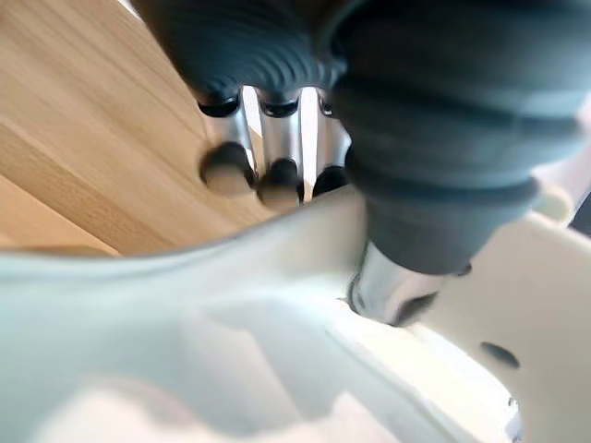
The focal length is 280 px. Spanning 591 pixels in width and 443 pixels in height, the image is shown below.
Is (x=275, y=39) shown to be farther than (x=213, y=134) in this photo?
No

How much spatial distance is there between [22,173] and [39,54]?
42mm

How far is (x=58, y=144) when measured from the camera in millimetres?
102

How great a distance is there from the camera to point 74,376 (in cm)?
10.2

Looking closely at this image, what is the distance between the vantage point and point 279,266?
3.34 inches

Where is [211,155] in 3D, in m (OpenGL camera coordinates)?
(-0.037, 0.030, -0.113)

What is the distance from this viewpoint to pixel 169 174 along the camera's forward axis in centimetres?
11.7

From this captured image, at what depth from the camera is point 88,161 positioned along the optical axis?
0.11 metres

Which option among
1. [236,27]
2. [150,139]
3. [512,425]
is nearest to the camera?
[236,27]

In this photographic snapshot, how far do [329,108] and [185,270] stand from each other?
77 mm

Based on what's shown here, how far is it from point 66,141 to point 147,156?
0.087 feet

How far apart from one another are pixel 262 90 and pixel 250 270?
0.05 metres

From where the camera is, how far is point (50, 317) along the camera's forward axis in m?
0.11

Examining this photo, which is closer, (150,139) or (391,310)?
(391,310)

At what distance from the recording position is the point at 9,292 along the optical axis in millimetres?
108

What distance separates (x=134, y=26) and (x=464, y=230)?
0.425 feet

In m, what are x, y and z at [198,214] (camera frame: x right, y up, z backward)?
(-0.046, 0.006, -0.122)

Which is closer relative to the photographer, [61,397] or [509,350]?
[509,350]

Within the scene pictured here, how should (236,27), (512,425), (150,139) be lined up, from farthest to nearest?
(150,139), (512,425), (236,27)

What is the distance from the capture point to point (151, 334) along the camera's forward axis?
10.1 centimetres

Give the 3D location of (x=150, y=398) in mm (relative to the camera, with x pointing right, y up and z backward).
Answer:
(-59, -65, -106)

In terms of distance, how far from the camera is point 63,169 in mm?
104

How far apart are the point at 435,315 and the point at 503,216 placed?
3.0 centimetres
